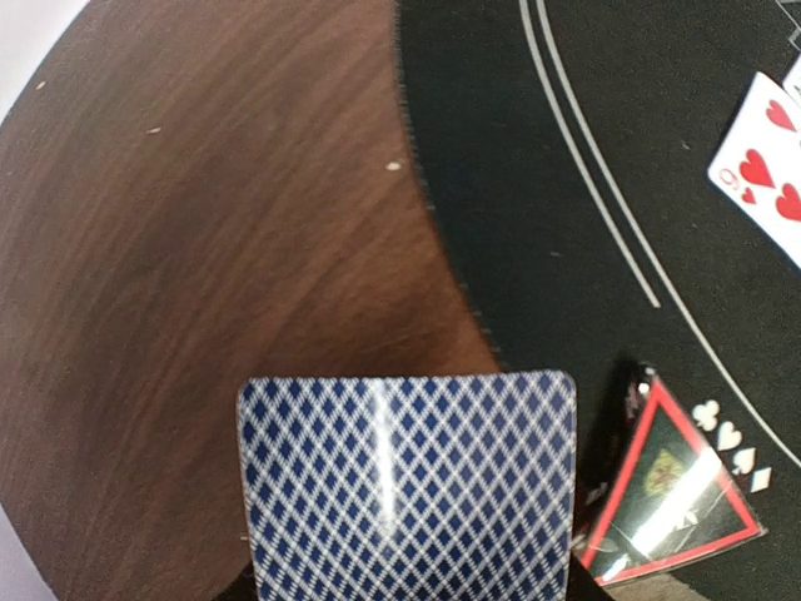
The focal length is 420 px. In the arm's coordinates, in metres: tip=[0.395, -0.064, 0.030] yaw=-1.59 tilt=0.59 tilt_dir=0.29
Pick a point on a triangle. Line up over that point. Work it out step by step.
Triangle: at (677, 510)
Where the gripper would land: (428, 509)
Offset right in the picture ≈ 0.069 m
Offset up in the picture ≈ 0.001 m
Picture right, in the arm's axes = (cos(yaw), sin(yaw)) = (cos(-1.59), sin(-1.59)) = (-0.019, -1.000)
Picture up, in the arm's axes = (-sin(yaw), cos(yaw)) = (1.000, -0.019)
Move = offset right · picture right + offset up · picture up = 0.069 · (-0.019, -1.000) + 0.001 · (1.000, -0.019) = (0.000, -0.069) m
Target = tip + move = (0.395, -0.064) + (0.000, -0.069) = (0.395, -0.133) m
Length of the move = √(0.000² + (-0.069)²) = 0.069 m
Already lined up (within 0.02 m)? 0.069 ≥ 0.02, so no
